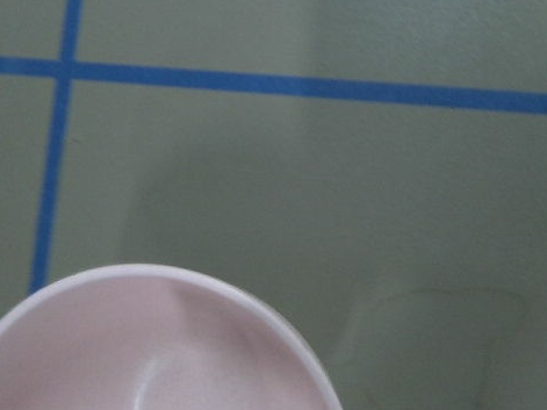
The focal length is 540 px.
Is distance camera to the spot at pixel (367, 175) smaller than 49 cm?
Yes.
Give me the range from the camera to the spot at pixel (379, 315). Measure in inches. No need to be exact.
10 in.
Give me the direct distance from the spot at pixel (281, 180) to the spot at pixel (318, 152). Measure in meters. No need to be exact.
0.02 m.
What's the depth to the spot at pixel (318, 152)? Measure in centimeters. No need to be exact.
27 cm.
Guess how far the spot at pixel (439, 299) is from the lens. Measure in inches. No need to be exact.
10 in.
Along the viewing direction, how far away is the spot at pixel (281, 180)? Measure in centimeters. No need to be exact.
27 cm.
